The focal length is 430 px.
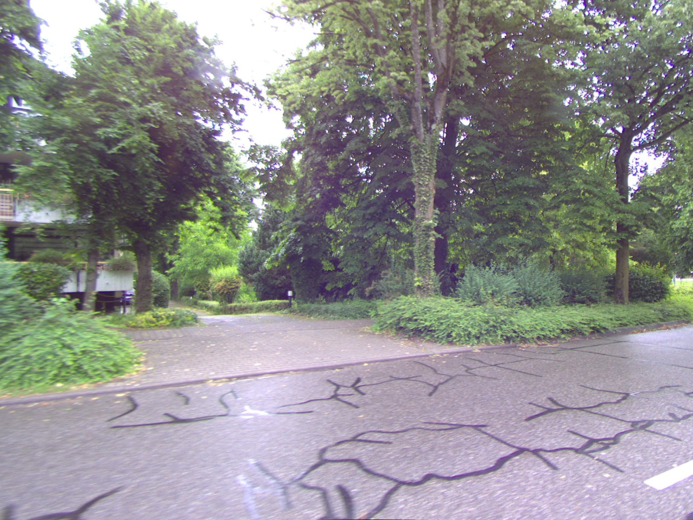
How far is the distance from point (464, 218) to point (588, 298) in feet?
14.2

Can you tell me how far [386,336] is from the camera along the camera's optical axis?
944cm

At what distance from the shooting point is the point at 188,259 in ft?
124

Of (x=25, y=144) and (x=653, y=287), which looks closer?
(x=25, y=144)

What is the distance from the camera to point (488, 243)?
42.2 feet

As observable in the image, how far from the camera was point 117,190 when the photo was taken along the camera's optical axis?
10565 mm

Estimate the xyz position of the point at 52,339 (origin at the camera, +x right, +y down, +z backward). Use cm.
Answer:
(-407, 106, -624)

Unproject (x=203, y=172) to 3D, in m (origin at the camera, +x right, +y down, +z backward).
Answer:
(-4.48, -2.66, -13.84)

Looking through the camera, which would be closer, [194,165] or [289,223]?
[194,165]

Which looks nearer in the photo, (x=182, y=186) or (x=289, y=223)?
(x=182, y=186)

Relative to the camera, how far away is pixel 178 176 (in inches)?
496

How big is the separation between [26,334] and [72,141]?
13.9 feet

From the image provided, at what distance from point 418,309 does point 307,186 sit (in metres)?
7.54

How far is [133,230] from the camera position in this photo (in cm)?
1288

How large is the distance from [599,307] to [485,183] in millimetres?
7941

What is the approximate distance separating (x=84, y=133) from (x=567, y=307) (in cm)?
1194

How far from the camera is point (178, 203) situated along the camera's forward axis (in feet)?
43.1

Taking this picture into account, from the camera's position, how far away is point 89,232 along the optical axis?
35.0 feet

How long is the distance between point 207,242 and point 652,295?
32.2m

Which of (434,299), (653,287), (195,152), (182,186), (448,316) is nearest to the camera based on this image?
(448,316)

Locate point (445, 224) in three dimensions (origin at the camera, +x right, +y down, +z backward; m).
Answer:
(3.10, -1.06, -13.21)

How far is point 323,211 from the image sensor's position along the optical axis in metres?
18.7

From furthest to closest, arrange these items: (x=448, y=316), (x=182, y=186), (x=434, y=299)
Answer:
(x=182, y=186) > (x=434, y=299) > (x=448, y=316)
